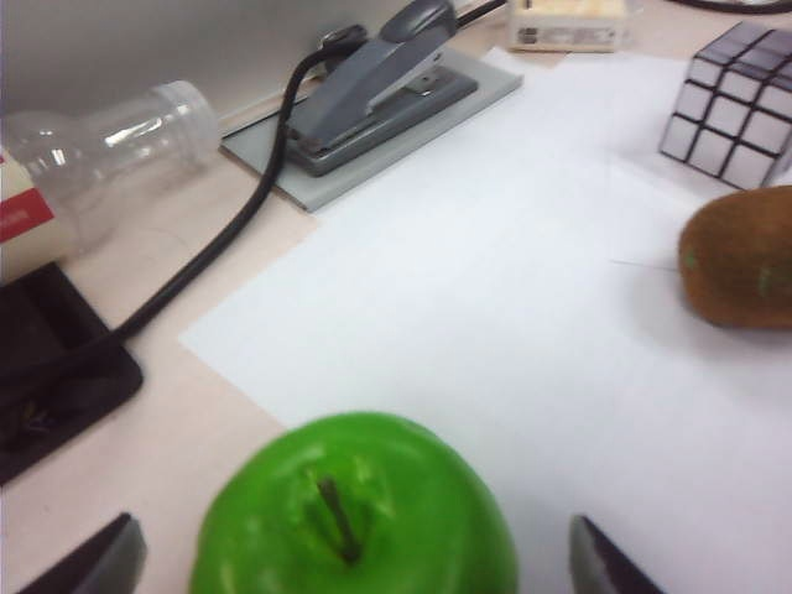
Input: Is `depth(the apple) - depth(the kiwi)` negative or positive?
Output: negative
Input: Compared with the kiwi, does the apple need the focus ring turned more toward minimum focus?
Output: yes
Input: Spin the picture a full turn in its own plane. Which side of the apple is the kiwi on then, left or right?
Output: right
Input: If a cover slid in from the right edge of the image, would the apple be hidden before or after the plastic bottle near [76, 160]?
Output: before
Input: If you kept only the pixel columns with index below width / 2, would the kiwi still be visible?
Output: no
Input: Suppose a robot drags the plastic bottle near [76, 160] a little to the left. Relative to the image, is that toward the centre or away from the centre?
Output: away from the centre
